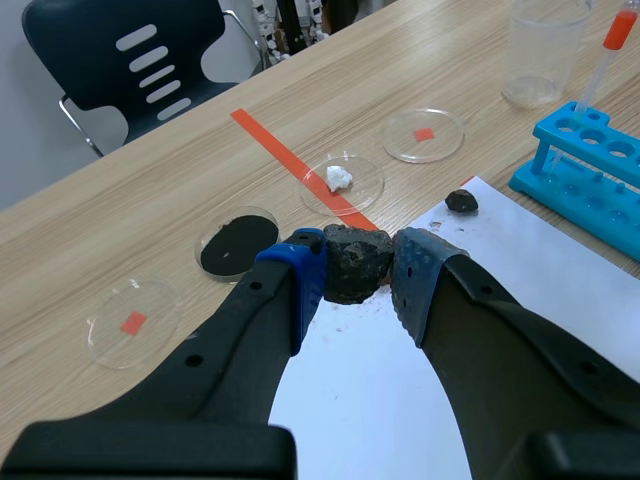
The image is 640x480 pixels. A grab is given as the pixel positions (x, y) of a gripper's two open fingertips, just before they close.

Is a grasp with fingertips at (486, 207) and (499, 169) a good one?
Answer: No

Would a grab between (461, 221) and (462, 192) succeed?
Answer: Yes

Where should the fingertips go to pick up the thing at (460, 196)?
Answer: [[430, 208], [491, 203]]

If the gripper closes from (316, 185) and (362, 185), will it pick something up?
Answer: Yes

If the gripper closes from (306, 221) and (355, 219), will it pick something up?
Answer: No

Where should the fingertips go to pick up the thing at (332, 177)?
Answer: [[317, 186], [360, 177]]

